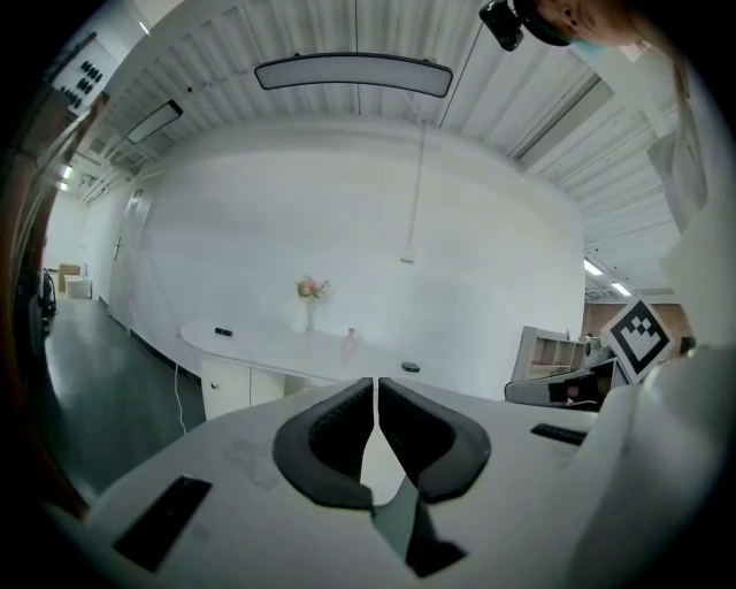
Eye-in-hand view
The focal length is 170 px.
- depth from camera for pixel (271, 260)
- Estimated at 1037 millimeters.
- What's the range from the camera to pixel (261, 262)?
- Maybe 1035 millimeters.
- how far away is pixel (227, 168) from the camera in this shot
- Roughly 1062 millimeters.
